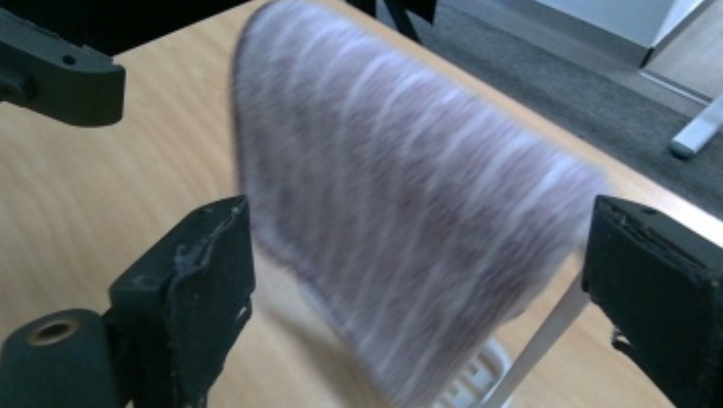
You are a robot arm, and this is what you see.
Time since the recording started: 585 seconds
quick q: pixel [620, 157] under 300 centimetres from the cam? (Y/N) Y.
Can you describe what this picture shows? A striped cloth hangs over a pale rack on a wooden-looking table, seen between two dark gripper fingers.
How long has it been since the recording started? 585 seconds.
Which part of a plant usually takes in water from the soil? The roots.
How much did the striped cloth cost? Can't tell from the photo.
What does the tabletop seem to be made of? Wood or wood-effect laminate.
